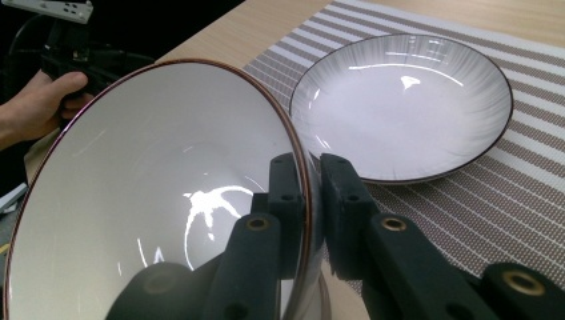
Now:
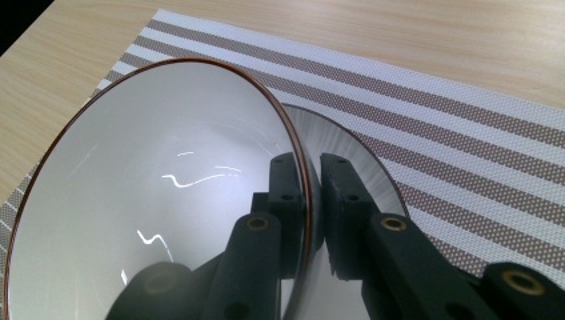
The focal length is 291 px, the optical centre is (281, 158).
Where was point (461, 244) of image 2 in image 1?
[547, 131]
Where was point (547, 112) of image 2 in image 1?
out of view
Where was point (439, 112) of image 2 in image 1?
[546, 63]
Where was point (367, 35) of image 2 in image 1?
[496, 19]
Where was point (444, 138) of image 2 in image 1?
[547, 77]
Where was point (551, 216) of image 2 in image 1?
out of view
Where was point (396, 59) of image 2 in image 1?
[517, 33]
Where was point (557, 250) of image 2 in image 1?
out of view
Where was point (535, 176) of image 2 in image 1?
out of view
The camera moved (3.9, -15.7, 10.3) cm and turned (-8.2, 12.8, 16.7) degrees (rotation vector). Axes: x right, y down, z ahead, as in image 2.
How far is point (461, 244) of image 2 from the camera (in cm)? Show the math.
In image 1: (547, 131)
Lens distortion: small
Corrected for the turn = (547, 131) rotated by (8.2, -12.8, -16.7) degrees = (433, 37)
Parallax in y = 37 - 244 = -207 px
Pixels from centre = 37 - 158 = -121 px
Depth = (focal length * move down - pixels from centre * move ahead) / parallax = (291 * (-15.7) - (-121) * 10.3) / (-207) = (-4568.7 - (-1246.3)) / (-207) = -3322.4 / (-207) = 16.1 cm
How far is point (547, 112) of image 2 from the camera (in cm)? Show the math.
In image 1: out of view, so can't triangulate
Estimated depth: about 17.6 cm
